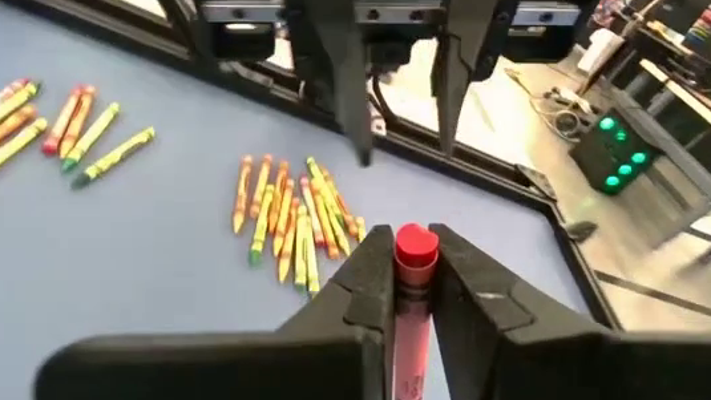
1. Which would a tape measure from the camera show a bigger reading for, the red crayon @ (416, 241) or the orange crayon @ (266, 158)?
the orange crayon
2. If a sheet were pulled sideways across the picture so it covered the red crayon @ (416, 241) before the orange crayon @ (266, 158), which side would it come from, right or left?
right
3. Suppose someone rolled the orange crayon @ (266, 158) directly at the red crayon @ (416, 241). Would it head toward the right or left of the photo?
right
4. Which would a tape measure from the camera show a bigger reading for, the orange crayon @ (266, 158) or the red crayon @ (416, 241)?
the orange crayon
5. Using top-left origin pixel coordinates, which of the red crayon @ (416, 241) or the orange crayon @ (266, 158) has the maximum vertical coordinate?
the red crayon
